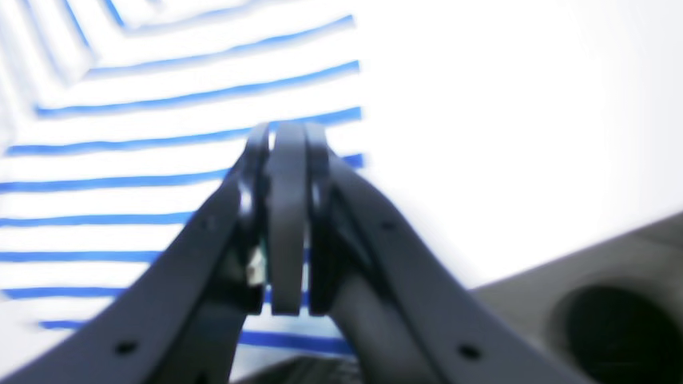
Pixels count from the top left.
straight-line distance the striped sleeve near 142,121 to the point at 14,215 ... 8.0cm.
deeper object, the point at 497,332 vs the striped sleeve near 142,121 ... The striped sleeve near 142,121.
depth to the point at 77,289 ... 18.7cm.
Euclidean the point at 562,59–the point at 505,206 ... 5.7cm.
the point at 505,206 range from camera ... 16.7cm.
